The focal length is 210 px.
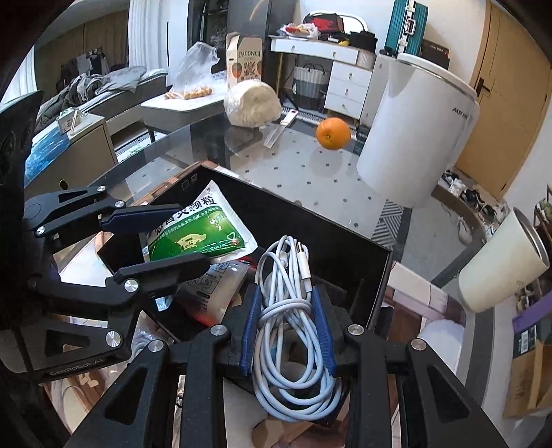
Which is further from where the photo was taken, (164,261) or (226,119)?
(226,119)

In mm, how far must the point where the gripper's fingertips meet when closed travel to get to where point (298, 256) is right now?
28

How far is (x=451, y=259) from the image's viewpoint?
242 mm

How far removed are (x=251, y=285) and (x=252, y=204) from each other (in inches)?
2.97

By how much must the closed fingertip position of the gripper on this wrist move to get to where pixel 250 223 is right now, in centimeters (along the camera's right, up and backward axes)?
(-3.3, 5.0, -5.4)

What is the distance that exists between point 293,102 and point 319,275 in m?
2.22

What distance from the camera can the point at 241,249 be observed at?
0.12 meters

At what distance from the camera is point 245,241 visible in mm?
126

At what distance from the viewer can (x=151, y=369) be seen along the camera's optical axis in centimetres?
5.3

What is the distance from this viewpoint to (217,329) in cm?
7.9

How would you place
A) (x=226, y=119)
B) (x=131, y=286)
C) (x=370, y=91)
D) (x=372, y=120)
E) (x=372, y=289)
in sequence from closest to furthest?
(x=131, y=286) → (x=372, y=289) → (x=226, y=119) → (x=370, y=91) → (x=372, y=120)

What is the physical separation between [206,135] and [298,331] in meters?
0.41

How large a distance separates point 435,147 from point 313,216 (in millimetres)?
228

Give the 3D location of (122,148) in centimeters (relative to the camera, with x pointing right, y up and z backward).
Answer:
(-122.5, 67.8, -112.2)

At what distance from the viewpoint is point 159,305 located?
0.11m

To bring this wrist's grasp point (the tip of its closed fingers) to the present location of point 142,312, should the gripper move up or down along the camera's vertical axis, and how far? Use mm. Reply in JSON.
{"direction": "down", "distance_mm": 31}

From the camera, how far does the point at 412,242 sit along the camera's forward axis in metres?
0.25

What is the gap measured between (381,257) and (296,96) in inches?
86.37

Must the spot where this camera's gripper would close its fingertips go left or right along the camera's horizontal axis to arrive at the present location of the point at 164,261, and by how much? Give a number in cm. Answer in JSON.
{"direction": "left", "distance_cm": 6.5}

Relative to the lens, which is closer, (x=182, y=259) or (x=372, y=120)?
(x=182, y=259)

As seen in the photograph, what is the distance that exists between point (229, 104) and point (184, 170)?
19.2 centimetres

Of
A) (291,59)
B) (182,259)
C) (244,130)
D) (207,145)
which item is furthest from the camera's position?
(291,59)

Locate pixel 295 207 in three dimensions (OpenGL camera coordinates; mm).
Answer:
(6, 22, -151)

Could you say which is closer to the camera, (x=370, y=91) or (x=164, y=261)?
(x=164, y=261)

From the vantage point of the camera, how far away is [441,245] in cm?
25.7

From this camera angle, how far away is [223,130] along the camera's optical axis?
38.7cm

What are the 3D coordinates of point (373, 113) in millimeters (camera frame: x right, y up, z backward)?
(731, 1049, -1437)
